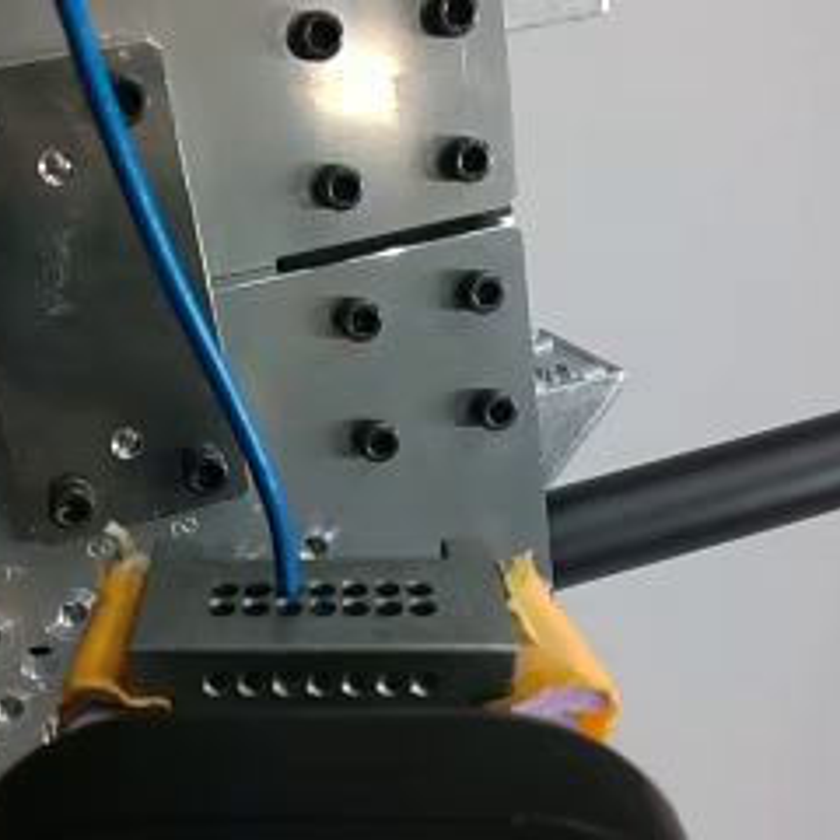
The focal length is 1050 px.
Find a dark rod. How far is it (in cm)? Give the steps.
Position in the image: (782, 463)
Edges: (787, 428), (811, 515)
Span in the image = sqrt((811 - 787)^2 + (515 - 428)^2) = 90 px
True span: about 2.8 cm
Depth = focal length * true span / span in the image = 1050 * 2.8 / 90 = 32.7 cm
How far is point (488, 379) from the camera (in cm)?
25.3
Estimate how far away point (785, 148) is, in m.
0.299
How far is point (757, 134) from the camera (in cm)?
29.5
